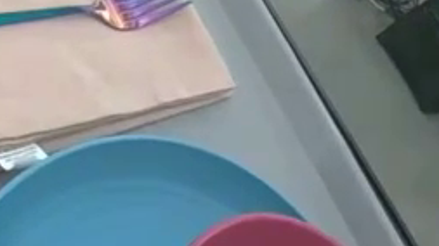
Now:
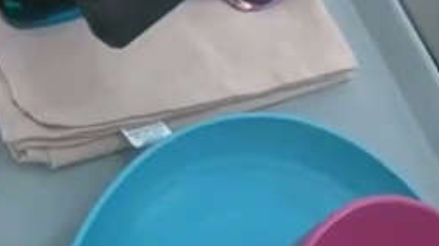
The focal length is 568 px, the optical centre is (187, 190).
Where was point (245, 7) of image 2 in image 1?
[121, 27]
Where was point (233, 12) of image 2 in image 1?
[108, 32]
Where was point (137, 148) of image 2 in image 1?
[8, 171]
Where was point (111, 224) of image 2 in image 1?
out of view
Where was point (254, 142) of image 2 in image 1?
[132, 164]
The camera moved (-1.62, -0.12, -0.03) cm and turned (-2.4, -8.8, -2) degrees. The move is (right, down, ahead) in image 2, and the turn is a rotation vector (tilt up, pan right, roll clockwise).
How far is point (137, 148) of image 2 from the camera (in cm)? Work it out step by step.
Same point in image 1: (8, 171)
Lens distortion: small
Without the rotation = (8, 171) rotated by (2.4, 8.8, 2) degrees = (101, 144)
Disparity in x = 101 − 137 = -36 px
Pixels from centre = 101 − 187 = -86 px
Depth = (focal length × move right − pixels from centre × move ahead) ÷ disparity = (568 × (-1.62) − (-86) × (-0.03)) ÷ (-36) = (-920.16 − 2.58) ÷ (-36) = -922.74 ÷ (-36) = 25.6 cm
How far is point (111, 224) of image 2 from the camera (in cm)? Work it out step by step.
Same point in image 1: out of view, so can't triangulate
Depth by eye ≈ 22.3 cm
